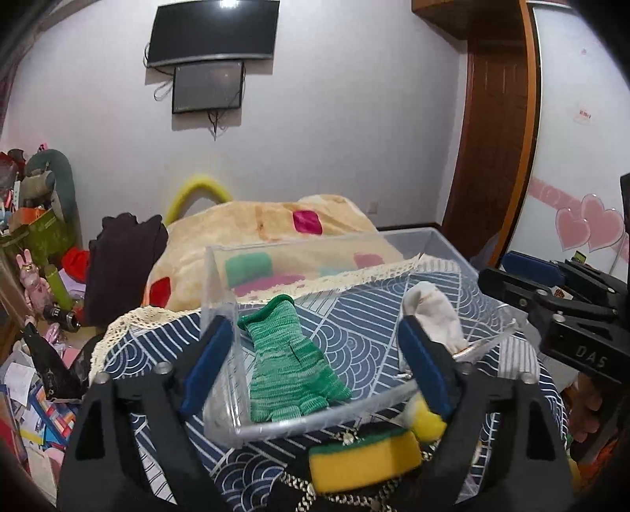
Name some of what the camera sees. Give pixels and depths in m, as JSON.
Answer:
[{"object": "green glove", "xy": [292, 363], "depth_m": 0.173}]

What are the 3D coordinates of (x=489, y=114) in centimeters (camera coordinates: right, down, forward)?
(149.9, -121.0, 141.3)

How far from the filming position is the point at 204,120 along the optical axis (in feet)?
3.71

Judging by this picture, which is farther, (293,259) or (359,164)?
(359,164)

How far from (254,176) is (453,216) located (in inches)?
73.38

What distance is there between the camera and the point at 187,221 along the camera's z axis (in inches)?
27.84

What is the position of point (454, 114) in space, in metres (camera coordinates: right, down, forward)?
(1.319, -1.325, 1.728)

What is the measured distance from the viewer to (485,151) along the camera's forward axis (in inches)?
62.02

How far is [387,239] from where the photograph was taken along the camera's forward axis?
0.26 metres

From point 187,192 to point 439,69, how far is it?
2.24m

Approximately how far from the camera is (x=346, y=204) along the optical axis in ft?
2.88

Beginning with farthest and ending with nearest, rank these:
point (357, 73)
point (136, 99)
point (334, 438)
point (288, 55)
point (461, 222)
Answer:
point (461, 222), point (357, 73), point (288, 55), point (136, 99), point (334, 438)

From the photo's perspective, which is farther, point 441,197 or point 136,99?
point 441,197

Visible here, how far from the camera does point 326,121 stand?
1412 millimetres

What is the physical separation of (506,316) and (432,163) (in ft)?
7.07

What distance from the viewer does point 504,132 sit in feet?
4.37

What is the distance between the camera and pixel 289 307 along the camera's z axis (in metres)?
0.22

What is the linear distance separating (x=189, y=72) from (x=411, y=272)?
141.0cm
